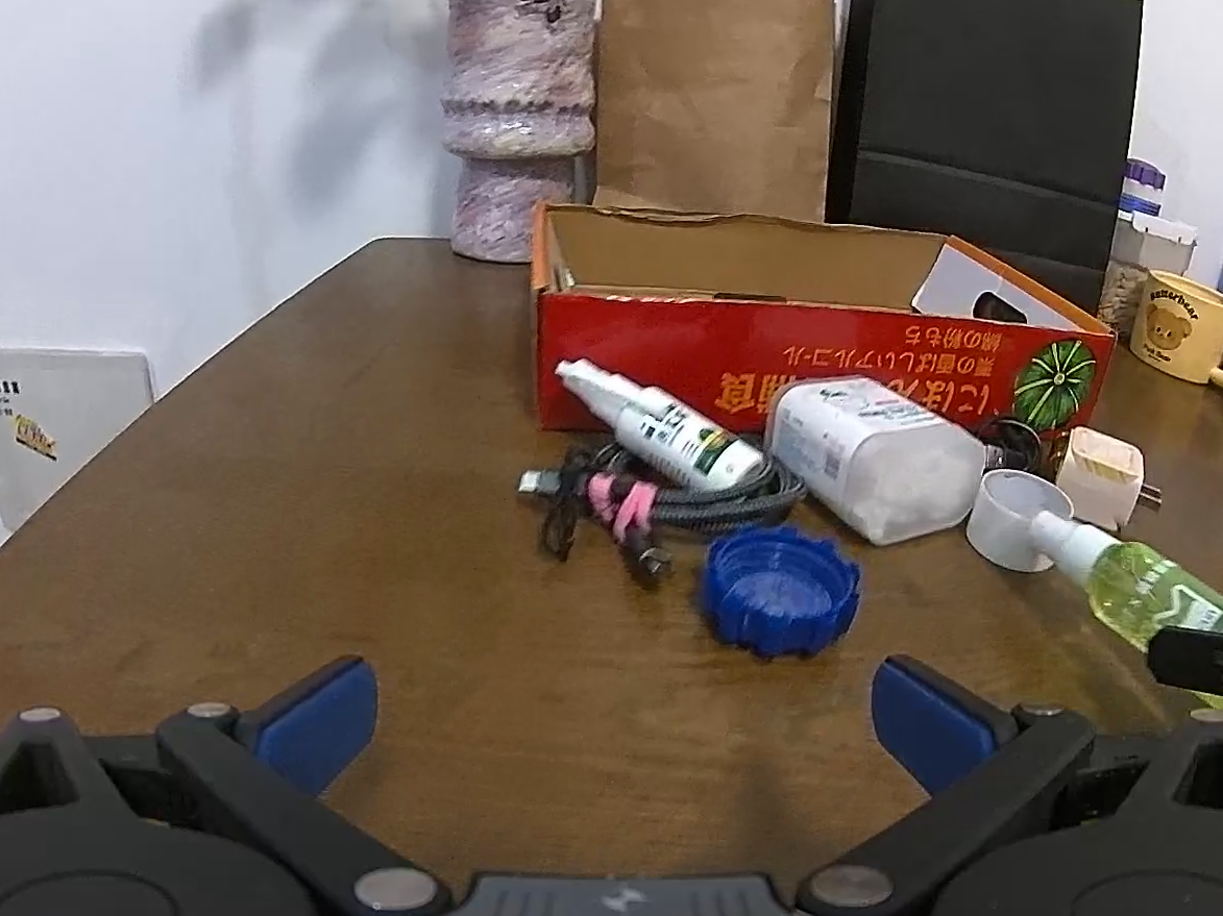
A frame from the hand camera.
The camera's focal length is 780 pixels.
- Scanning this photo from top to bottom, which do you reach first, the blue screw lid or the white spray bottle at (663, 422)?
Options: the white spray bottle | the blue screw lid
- the white spray bottle
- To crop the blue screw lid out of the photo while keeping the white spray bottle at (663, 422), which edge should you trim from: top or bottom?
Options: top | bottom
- bottom
